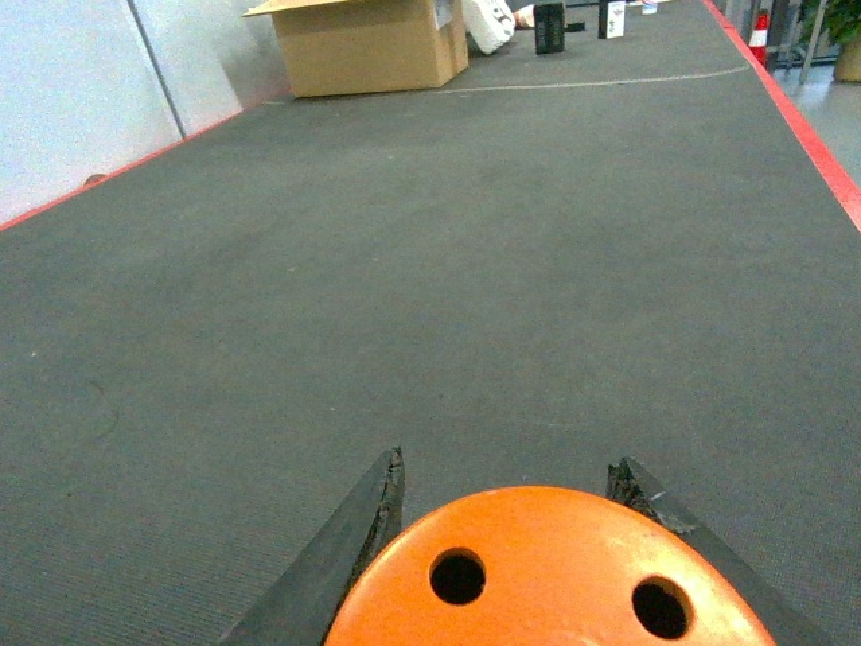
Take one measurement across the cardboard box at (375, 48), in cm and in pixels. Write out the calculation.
True size ≈ 50.5 cm
Edges: (281, 48), (466, 48)
Size in pixels = 466 − 281 = 185 px
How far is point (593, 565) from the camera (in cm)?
6.3
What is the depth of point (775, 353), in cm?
42.1
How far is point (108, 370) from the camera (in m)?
0.529
